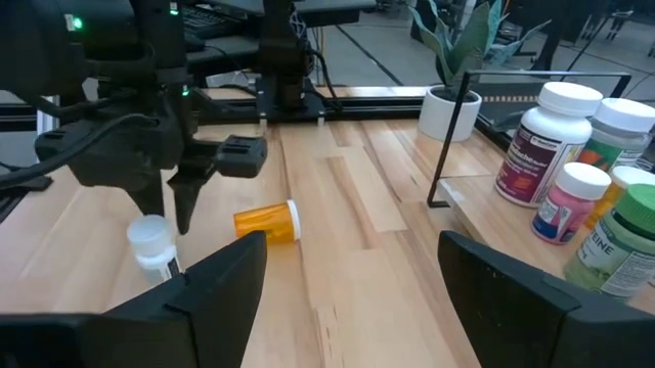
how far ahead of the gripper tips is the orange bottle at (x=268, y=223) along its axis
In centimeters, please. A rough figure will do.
About 23 cm along the axis.
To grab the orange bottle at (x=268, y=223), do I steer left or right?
It's left for the orange bottle at (x=268, y=223).
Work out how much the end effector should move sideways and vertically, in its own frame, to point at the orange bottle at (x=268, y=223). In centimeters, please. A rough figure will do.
It's 7 cm to the left and 11 cm down in the gripper's frame.
